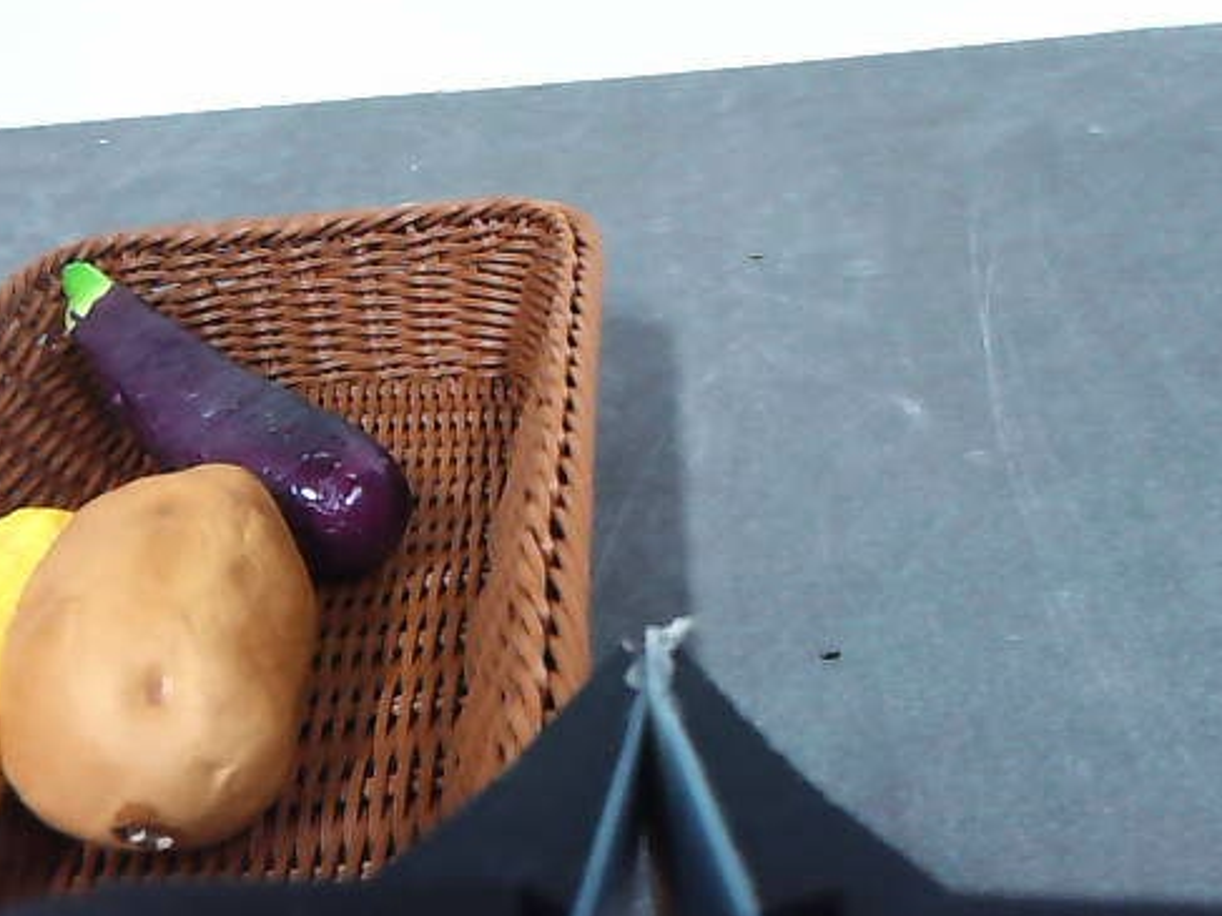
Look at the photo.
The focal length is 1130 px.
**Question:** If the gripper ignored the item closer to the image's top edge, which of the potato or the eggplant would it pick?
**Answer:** The potato.

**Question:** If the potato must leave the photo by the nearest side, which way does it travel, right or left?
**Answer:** Left.

